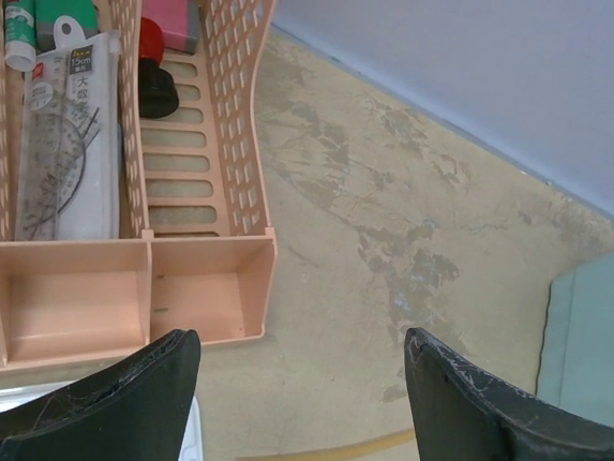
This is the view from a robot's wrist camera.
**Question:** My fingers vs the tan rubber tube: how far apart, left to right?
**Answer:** 0.3 inches to the right

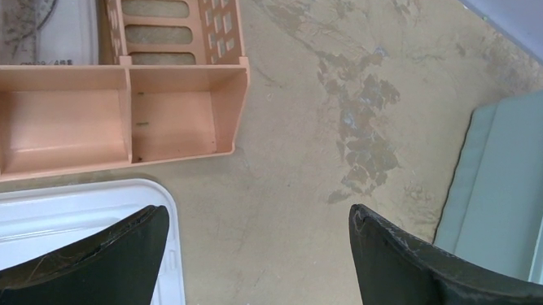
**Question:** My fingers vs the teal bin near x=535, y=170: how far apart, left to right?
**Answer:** 11.6 inches to the right

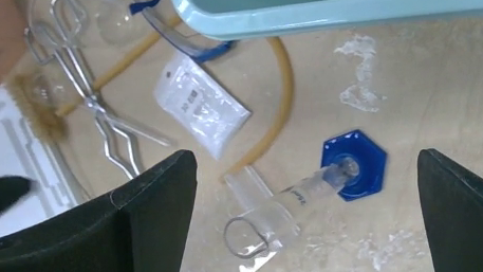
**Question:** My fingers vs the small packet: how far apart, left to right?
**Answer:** 4.1 inches to the left

